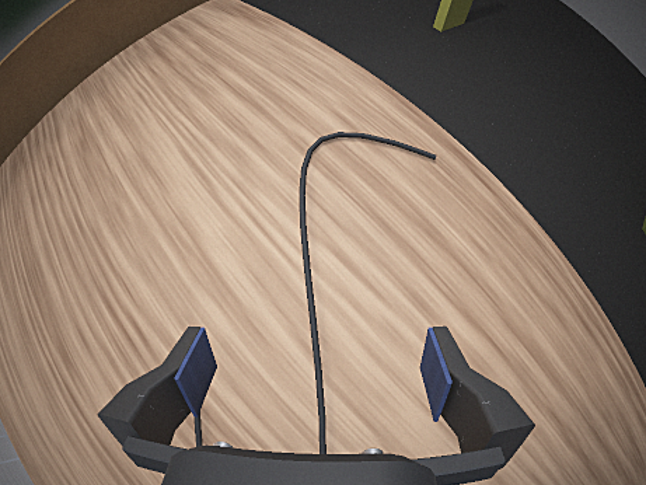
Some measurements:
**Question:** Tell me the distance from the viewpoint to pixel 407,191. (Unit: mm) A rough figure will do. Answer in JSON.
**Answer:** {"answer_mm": 250}

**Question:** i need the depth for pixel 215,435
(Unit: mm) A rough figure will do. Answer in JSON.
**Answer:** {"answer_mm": 187}

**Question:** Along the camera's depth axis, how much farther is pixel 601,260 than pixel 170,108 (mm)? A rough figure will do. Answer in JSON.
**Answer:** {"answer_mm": 817}

